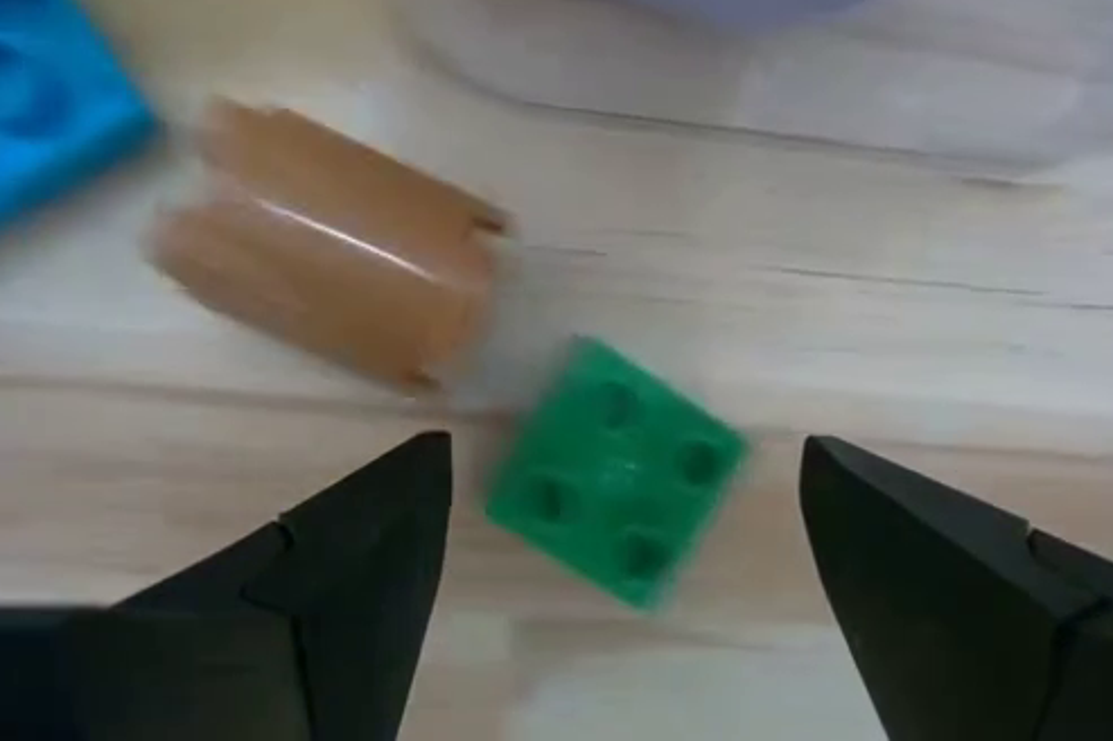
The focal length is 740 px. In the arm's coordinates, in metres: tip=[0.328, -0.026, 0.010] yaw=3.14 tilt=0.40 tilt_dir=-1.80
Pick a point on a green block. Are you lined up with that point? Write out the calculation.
Green block: pixel (617, 468)
Going straight down, the gripper lands at: (630, 461)
Gap right in the picture ≈ -0.003 m
Gap up in the picture ≈ 0.000 m
Picture right, in the arm's axes = (cos(yaw), sin(yaw)) = (cos(3.14), sin(3.14)) = (-1.000, 0.002)
Picture up, in the arm's axes = (-sin(yaw), cos(yaw)) = (-0.002, -1.000)
Move = gap right × picture right + gap up × picture up = -0.003 × (-1.000, 0.002) + 0.000 × (-0.002, -1.000) = (0.003, 0.000) m
Target = tip + move = (0.328, -0.026) + (0.003, 0.000) = (0.331, -0.026) m
Length of the move = √(0.003² + 0.000²) = 0.003 m
Lined up (within 0.02 m)? 0.003 < 0.02, so yes
